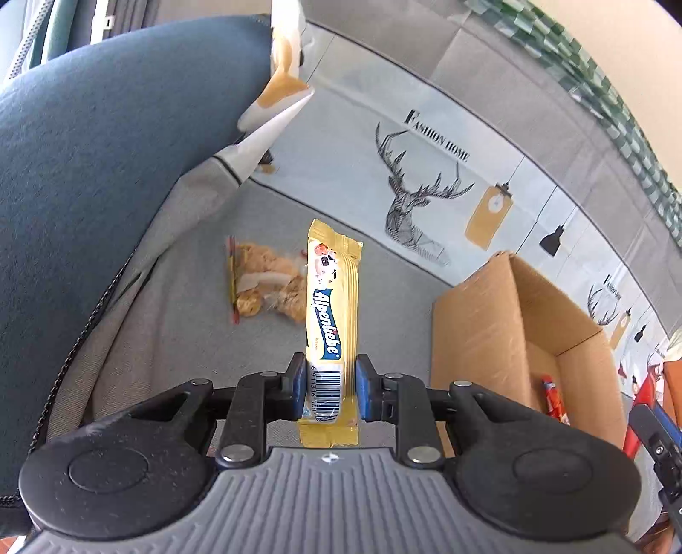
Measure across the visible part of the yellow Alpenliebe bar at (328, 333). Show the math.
True size ≈ 2.5 cm
Endpoints: (306, 333), (356, 334)
Apparent size = √((356 - 306)² + (334 - 333)²) = 50 px
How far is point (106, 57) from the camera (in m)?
0.152
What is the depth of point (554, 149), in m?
0.439
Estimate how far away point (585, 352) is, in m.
0.387
